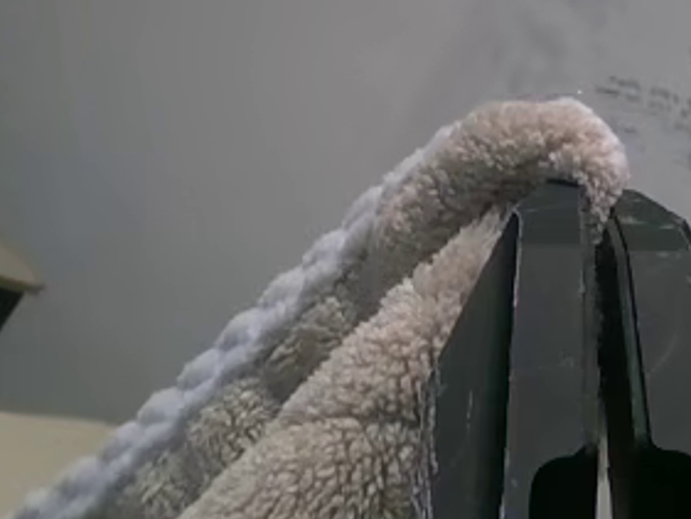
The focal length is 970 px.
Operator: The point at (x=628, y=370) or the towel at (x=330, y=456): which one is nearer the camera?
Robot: The point at (x=628, y=370)
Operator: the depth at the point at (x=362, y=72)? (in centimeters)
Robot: About 161.7 centimeters
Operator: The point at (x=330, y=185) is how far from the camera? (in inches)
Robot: About 63.3 inches
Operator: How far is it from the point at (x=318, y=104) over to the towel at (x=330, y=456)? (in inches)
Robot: About 61.0 inches
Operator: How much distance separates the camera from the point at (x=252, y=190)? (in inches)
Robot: About 66.4 inches
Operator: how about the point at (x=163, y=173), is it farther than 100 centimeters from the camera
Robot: Yes
